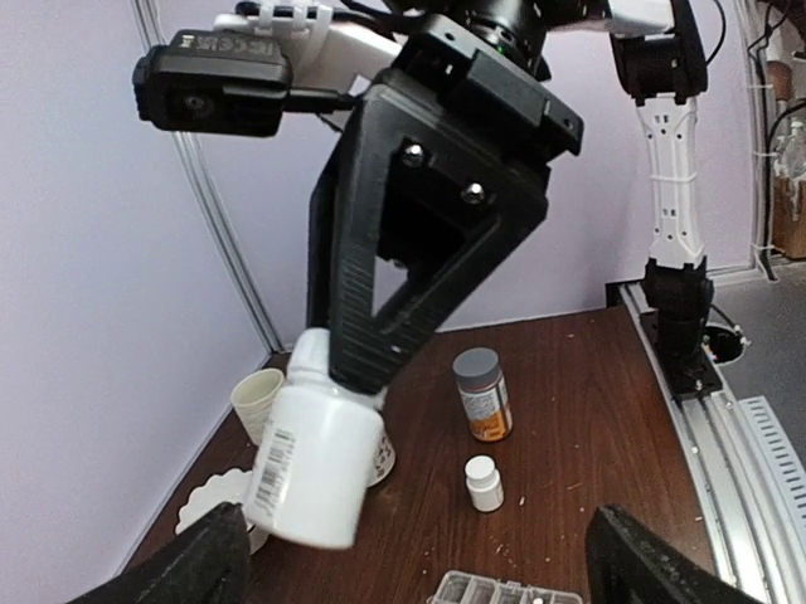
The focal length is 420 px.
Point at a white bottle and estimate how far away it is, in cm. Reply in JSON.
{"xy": [482, 477], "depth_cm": 38.2}
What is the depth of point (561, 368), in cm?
57.6
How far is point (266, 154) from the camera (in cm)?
72.2
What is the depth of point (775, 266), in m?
0.58
